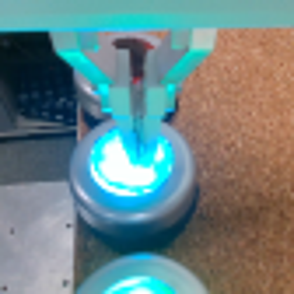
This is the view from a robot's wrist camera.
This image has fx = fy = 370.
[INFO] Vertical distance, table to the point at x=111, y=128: 1.7 in
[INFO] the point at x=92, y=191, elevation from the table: 1.6 in
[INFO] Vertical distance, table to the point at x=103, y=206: 1.6 in
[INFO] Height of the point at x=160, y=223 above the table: 1.2 in
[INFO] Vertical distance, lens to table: 7.8 in
